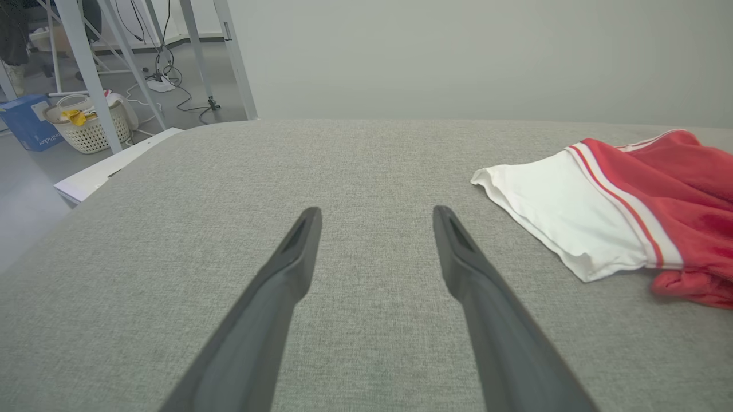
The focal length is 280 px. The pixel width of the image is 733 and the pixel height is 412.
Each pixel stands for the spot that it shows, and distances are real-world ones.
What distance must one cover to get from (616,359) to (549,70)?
0.529 m

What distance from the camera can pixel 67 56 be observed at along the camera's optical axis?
1541mm

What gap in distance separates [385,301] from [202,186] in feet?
0.674

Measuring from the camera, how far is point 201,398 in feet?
0.166

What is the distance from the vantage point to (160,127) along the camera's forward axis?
3.618 ft

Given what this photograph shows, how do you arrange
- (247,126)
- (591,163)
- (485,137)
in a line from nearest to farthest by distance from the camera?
(591,163)
(485,137)
(247,126)

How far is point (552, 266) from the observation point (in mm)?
182

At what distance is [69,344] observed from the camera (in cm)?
15.4

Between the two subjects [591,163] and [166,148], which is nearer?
[591,163]

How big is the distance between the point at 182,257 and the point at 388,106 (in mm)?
490

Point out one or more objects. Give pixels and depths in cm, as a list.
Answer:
- laundry basket (89, 126): 90.9 cm
- garment (578, 212): 21.5 cm

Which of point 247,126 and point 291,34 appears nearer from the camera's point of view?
point 247,126

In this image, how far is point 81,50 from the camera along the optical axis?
2.224 feet

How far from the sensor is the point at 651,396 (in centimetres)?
12.8

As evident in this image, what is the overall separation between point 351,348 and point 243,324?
103 millimetres

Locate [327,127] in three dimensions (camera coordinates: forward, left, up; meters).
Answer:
(0.362, 0.048, 0.090)

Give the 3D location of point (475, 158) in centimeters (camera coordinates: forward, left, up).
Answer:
(28.4, -11.3, 3.9)

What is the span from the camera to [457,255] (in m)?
0.083
